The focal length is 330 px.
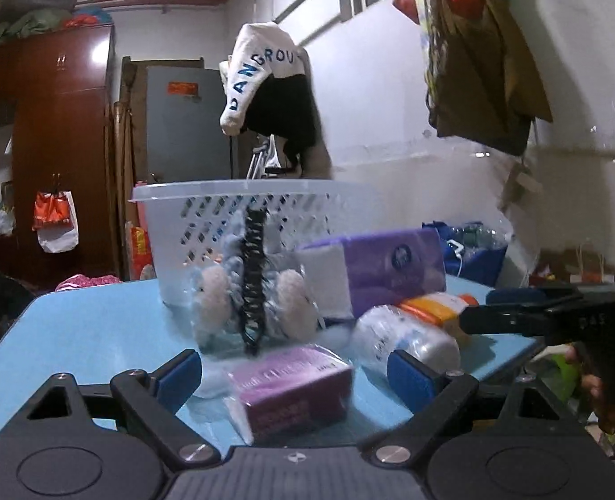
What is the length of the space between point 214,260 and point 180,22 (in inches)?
133.08

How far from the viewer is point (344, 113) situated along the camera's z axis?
1.368 m

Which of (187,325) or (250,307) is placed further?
(187,325)

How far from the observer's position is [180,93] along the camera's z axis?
8.234 feet

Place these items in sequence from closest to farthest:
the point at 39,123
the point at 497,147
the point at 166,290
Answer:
the point at 166,290 → the point at 497,147 → the point at 39,123

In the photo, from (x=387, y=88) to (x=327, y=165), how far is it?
20.15 inches

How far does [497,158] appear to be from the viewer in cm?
78.6

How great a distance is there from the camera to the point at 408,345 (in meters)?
0.183

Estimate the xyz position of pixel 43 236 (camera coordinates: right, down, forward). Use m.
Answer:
(-1.896, -0.144, 1.847)

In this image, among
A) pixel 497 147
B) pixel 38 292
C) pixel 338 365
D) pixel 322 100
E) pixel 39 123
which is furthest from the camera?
pixel 39 123

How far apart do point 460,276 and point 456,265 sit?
0.101 ft

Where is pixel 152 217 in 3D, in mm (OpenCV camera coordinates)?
(-154, -35, 306)

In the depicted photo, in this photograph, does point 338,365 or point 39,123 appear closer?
point 338,365

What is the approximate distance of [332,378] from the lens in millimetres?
155

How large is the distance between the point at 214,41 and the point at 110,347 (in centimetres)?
338.9

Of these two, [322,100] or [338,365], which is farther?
[322,100]

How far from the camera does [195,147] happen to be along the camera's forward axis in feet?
8.761

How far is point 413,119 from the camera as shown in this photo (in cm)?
103.7

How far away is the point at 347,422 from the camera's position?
6.38 inches

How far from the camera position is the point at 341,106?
1.379 meters

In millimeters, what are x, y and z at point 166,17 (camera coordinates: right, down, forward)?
(-1343, -2348, 2469)

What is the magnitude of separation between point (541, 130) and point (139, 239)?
2646 millimetres

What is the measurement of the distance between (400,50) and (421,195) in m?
0.552
